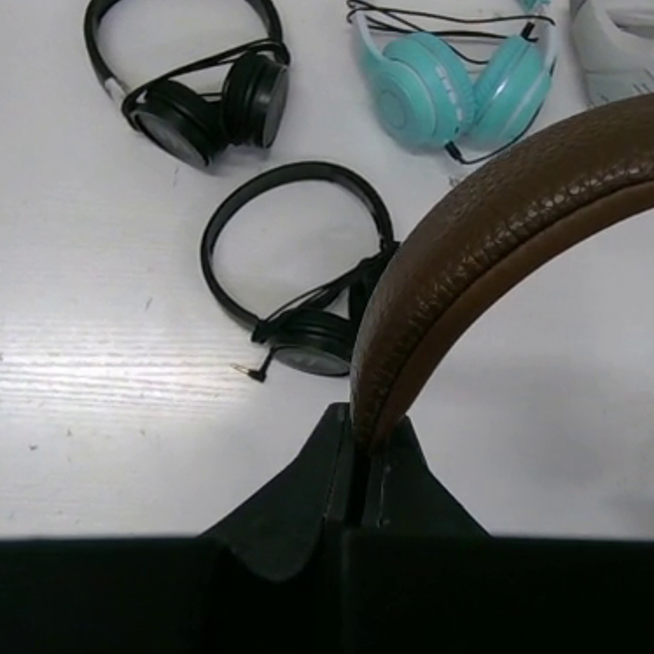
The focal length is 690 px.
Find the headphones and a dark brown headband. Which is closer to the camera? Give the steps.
Headphones: at (191, 125), depth ~ 48.6 cm
Dark brown headband: at (621, 160), depth ~ 9.9 cm
Comparison: 9.9 < 48.6
Closer to the camera: dark brown headband
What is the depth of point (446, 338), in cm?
11.1
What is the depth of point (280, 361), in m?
0.529
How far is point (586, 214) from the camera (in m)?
0.100
